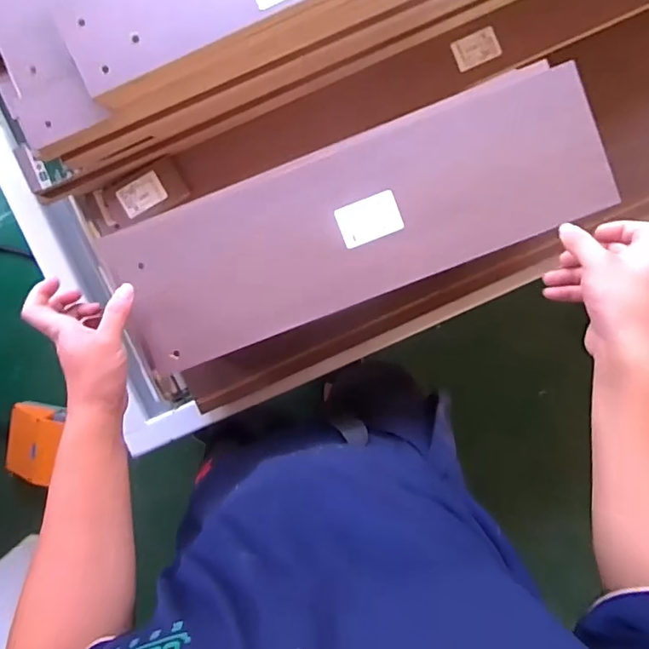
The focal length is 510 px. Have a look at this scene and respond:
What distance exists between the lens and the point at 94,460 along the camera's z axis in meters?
0.454

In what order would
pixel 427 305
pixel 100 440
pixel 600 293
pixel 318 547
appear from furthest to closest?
pixel 427 305
pixel 100 440
pixel 600 293
pixel 318 547

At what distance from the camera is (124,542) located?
0.460 metres

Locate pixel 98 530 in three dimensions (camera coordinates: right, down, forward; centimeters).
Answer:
(-19.8, 18.0, 44.2)

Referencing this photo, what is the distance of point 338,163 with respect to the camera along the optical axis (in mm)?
494

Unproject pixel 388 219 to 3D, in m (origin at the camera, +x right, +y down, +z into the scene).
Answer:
(0.064, -0.105, 0.502)

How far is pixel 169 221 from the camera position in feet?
1.696

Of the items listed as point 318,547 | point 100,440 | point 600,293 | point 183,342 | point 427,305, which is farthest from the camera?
point 427,305

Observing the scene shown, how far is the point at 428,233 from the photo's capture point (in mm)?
500

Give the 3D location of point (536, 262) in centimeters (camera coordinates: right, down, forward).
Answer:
(27.7, -8.1, 66.2)

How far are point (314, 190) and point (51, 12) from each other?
32.4cm

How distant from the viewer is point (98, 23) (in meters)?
0.506

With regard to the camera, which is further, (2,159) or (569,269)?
(2,159)

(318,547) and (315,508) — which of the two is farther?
(315,508)

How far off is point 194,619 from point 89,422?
0.777 feet

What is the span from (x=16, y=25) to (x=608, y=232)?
0.640 m

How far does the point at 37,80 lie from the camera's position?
0.539m

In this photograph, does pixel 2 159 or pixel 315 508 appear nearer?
pixel 315 508

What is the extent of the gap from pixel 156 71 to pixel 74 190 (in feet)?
0.827

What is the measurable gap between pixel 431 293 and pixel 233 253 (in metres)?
0.316

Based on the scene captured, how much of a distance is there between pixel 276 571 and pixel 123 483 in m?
0.235

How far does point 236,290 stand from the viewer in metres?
0.521

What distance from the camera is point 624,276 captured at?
411 mm
